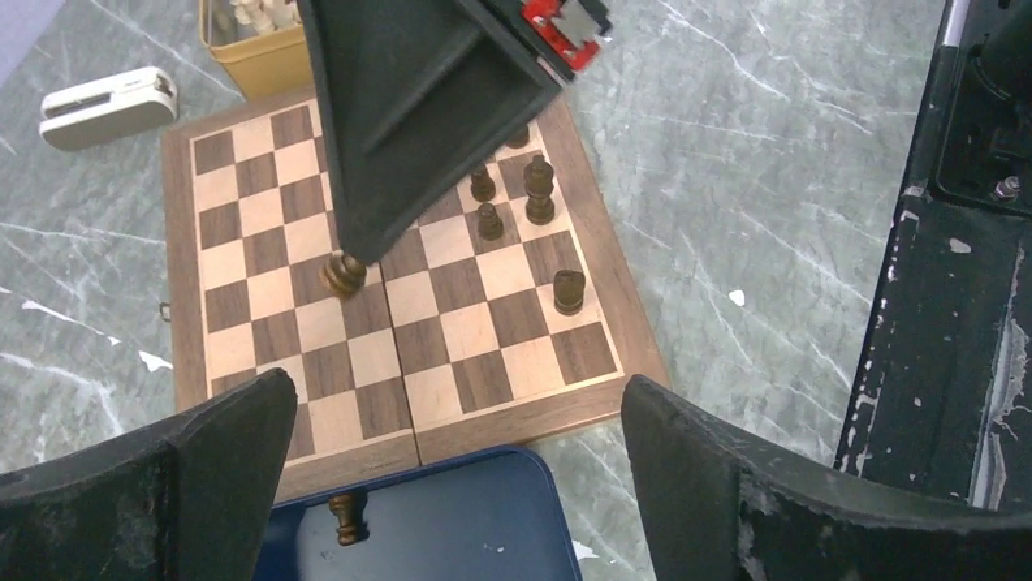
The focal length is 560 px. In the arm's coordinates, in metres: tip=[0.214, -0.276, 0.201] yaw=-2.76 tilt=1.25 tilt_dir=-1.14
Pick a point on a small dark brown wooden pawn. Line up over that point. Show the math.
Small dark brown wooden pawn: pixel (486, 188)
Spot straight below the gripper: (508, 451)
Error right in the image ≈ -0.015 m
Error up in the image ≈ 0.163 m
Image right, in the arm's axes = (cos(yaw), sin(yaw)) = (cos(-2.76), sin(-2.76)) = (-0.928, -0.372)
Image up, in the arm's axes = (-sin(yaw), cos(yaw)) = (0.372, -0.928)
Move = error right · image right + error up · image up = -0.015 · (-0.928, -0.372) + 0.163 · (0.372, -0.928) = (0.075, -0.146) m
New position = tip + move = (0.214, -0.276) + (0.075, -0.146) = (0.289, -0.422) m
Distance to move = √(0.075² + (-0.146)²) = 0.164 m
Already lined up (within 0.02 m)? 0.164 ≥ 0.02, so no
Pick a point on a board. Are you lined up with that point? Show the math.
Board: pixel (440, 365)
Spot straight below the gripper: (508, 451)
Error right in the image ≈ -0.042 m
Error up in the image ≈ 0.051 m
Image right, in the arm's axes = (cos(yaw), sin(yaw)) = (cos(-2.76), sin(-2.76)) = (-0.928, -0.372)
Image up, in the arm's axes = (-sin(yaw), cos(yaw)) = (0.372, -0.928)
Move = error right · image right + error up · image up = -0.042 · (-0.928, -0.372) + 0.051 · (0.372, -0.928) = (0.058, -0.032) m
New position = tip + move = (0.214, -0.276) + (0.058, -0.032) = (0.272, -0.308) m
Distance to move = √(0.058² + (-0.032)²) = 0.066 m
Lined up (within 0.02 m)? 0.066 ≥ 0.02, so no
